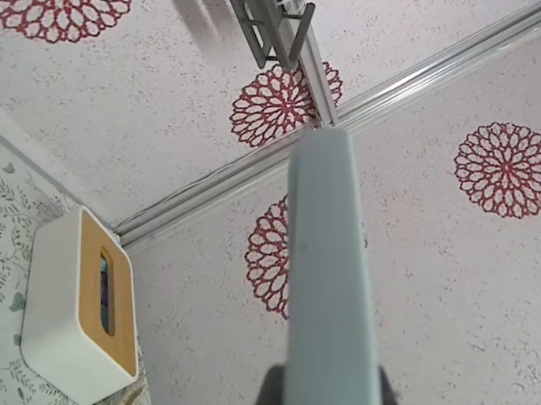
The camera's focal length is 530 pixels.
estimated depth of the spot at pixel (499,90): 92.2 cm
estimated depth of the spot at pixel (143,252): 101.3 cm
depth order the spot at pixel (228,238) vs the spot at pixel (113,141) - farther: The spot at pixel (228,238)
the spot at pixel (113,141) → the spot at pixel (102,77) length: 12.9 cm
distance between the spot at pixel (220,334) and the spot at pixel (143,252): 21.3 cm
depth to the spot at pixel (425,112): 95.1 cm
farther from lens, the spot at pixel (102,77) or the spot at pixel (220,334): The spot at pixel (220,334)
